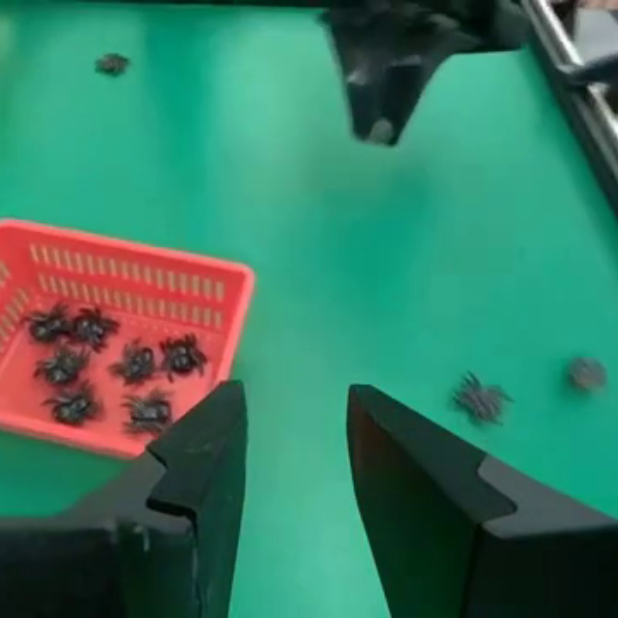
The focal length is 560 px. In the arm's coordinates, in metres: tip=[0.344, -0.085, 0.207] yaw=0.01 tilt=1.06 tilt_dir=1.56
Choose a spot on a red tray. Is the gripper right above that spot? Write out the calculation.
Red tray: pixel (78, 335)
Going straight down, the gripper lands: below the picture
Gap right in the picture ≈ -0.106 m
Gap up in the picture ≈ 0.149 m
Picture right, in the arm's axes = (cos(yaw), sin(yaw)) = (cos(0.01), sin(0.01)) = (1.000, 0.010)
Picture up, in the arm's axes = (-sin(yaw), cos(yaw)) = (-0.010, 1.000)
Move = gap right × picture right + gap up × picture up = -0.106 × (1.000, 0.010) + 0.149 × (-0.010, 1.000) = (-0.107, 0.148) m
Goal = tip + move = (0.344, -0.085) + (-0.107, 0.148) = (0.237, 0.063) m
Distance to move = √((-0.107)² + 0.148²) = 0.183 m
Lined up (within 0.02 m)? 0.183 ≥ 0.02, so no
